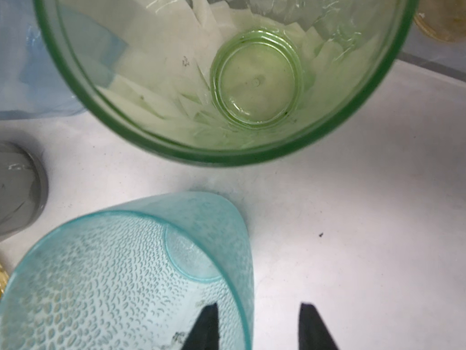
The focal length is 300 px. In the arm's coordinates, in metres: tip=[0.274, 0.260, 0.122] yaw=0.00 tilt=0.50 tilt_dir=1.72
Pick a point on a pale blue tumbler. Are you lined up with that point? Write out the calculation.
Pale blue tumbler: pixel (111, 288)
Where the gripper would land: (252, 320)
Gap right in the picture ~ -0.074 m
Gap up in the picture ~ -0.013 m, after correcting for the viewing angle (in raw pixels, the point is above the landing spot)
Picture right, in the arm's axes = (cos(yaw), sin(yaw)) = (cos(0.00), sin(0.00)) = (1.000, 0.000)
Picture up, in the arm's axes = (-sin(yaw), cos(yaw)) = (0.000, 1.000)
Move = gap right * picture right + gap up * picture up = -0.074 * (1.000, 0.000) + (-0.013) * (0.000, 1.000) = (-0.074, -0.013) m
New position = tip + move = (0.274, 0.260) + (-0.074, -0.013) = (0.200, 0.247) m
Distance to move = sqrt((-0.074)**2 + (-0.013)**2) = 0.075 m
Lined up (within 0.02 m)? 0.075 >= 0.02, so no
